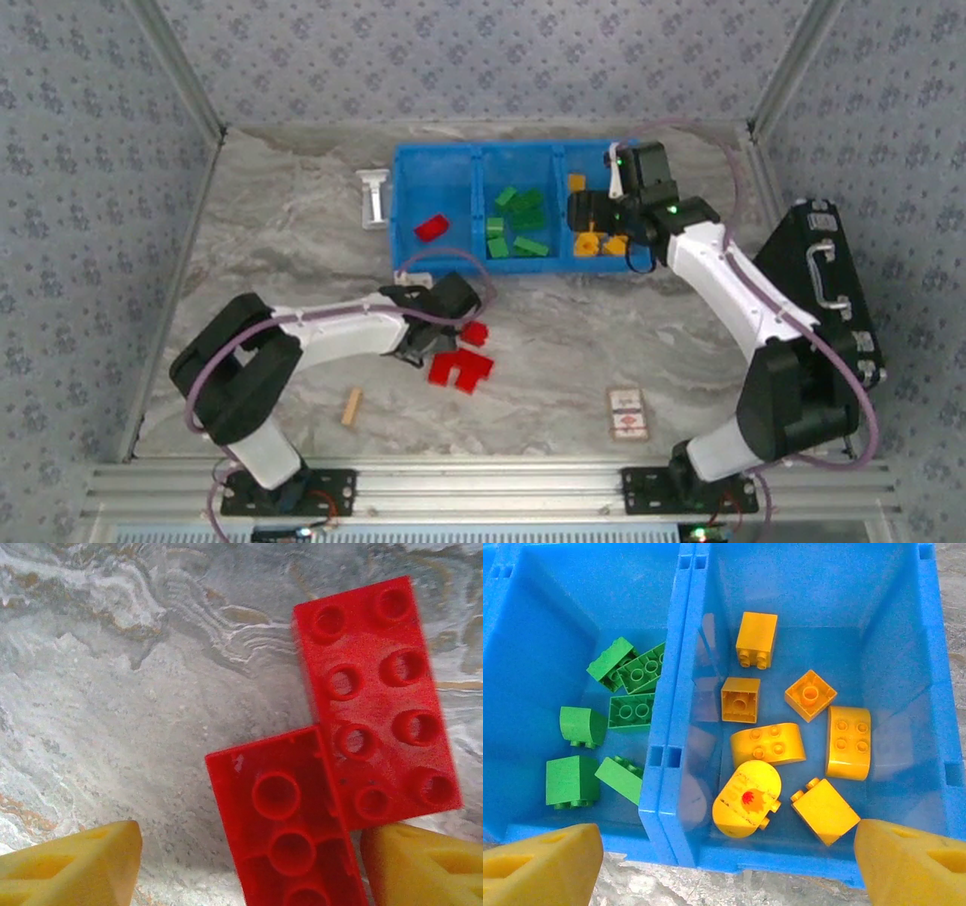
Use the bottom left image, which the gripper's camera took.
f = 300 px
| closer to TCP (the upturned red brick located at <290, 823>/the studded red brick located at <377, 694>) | upturned red brick |
